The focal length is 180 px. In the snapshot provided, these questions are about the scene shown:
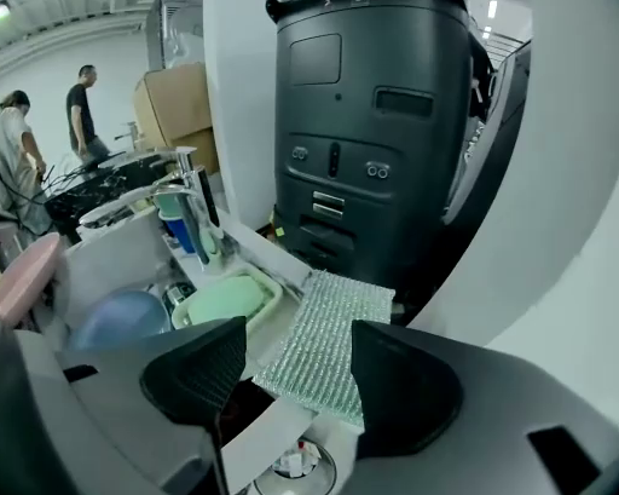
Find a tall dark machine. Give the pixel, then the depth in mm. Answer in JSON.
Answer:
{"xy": [380, 101], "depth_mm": 305}

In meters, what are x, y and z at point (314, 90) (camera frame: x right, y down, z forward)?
(0.020, -0.387, 0.360)

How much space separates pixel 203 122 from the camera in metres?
0.538

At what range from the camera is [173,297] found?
279 millimetres

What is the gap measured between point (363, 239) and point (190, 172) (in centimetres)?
46.3

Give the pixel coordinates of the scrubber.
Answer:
(323, 335)

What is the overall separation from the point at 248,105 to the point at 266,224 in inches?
22.84

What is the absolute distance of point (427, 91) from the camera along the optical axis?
0.821 ft

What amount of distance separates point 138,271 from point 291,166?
0.509 meters

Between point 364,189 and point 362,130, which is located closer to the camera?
point 362,130

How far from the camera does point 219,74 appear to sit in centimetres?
41.2

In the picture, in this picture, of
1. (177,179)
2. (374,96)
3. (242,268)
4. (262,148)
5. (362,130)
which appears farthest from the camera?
(262,148)

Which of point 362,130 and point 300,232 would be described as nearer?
point 362,130

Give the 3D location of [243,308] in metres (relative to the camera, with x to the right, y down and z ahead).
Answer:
(-0.070, 0.066, 0.185)

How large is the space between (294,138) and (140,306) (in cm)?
57.3

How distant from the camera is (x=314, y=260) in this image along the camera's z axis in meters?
0.707

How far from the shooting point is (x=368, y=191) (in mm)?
437

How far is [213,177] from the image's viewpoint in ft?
2.486

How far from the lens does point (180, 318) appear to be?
174 millimetres
